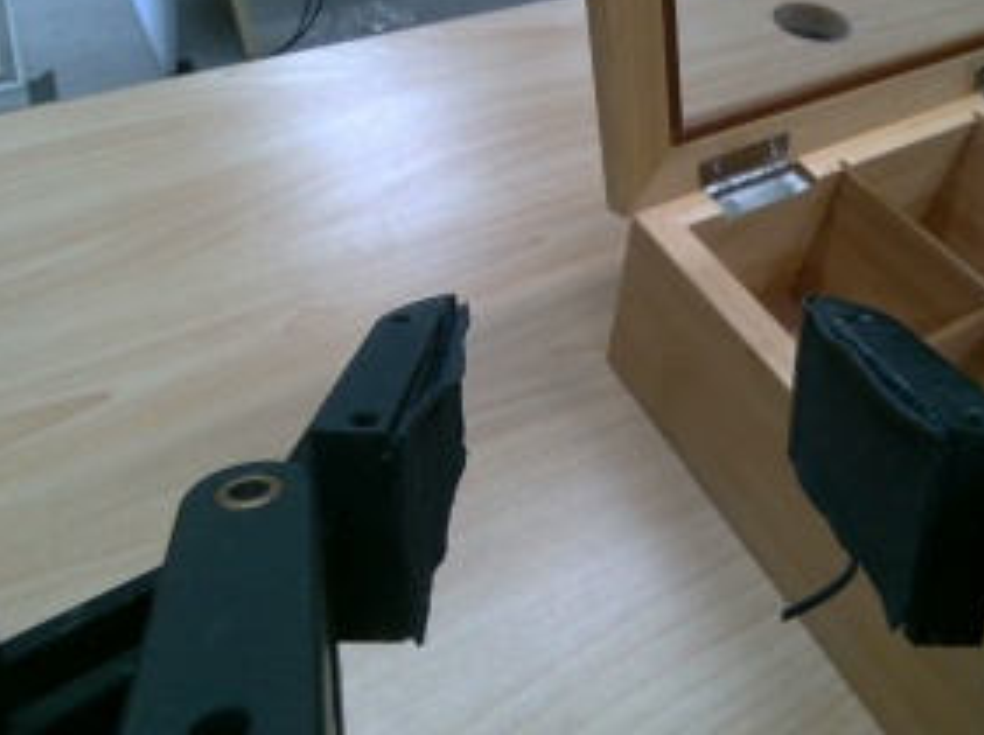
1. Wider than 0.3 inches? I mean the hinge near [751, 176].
Yes.
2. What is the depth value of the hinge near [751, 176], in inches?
9.9 inches.
